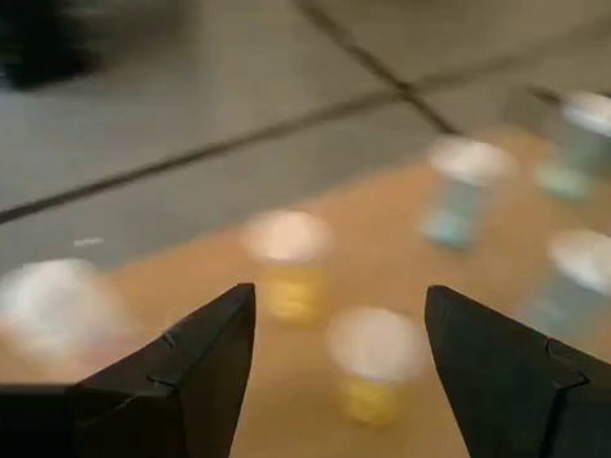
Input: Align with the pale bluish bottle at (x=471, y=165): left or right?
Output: Relative to the gripper, the pale bluish bottle at (x=471, y=165) is on the right.
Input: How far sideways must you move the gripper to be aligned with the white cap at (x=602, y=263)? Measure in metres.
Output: Relative to the jaws, the side-to-side position of the white cap at (x=602, y=263) is 0.11m right.
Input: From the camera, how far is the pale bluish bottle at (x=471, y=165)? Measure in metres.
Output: In this image, the depth of the pale bluish bottle at (x=471, y=165) is roughly 0.21m.
